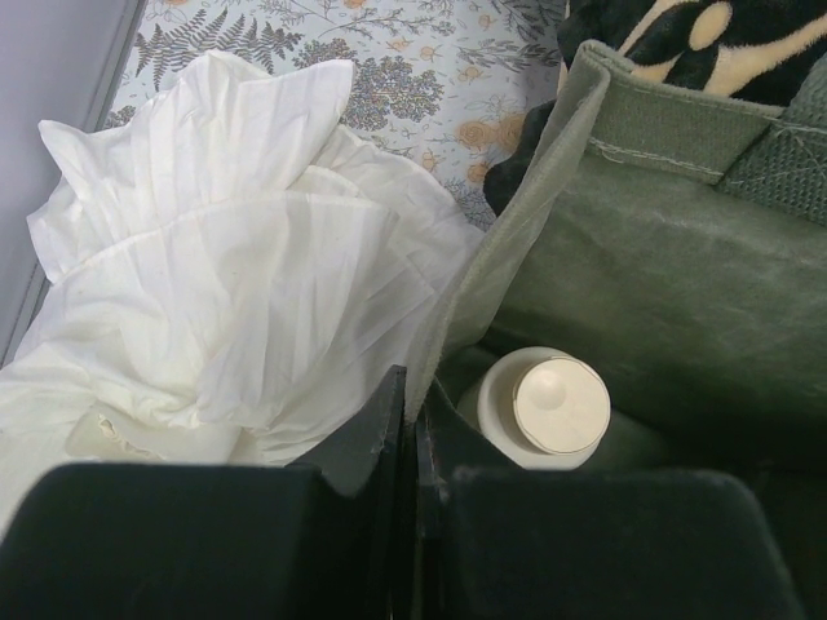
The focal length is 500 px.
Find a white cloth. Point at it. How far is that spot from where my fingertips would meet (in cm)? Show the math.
Where the fingertips would meet: at (402, 381), depth ≈ 14.9 cm
White cloth: at (246, 261), depth ≈ 35.0 cm
Forward = object depth - fingertip depth = 35.0 - 14.9 = 20.1 cm
Right of the fingertips ≈ -11.4 cm
Down from the fingertips ≈ -5.9 cm
Total distance = sqrt(forward^2 + right^2 + down^2) = sqrt(20.1^2 + (-11.4)^2 + (-5.9)^2) = 23.8 cm
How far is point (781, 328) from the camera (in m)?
0.20
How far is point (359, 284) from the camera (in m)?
0.36
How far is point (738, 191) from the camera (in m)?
0.14
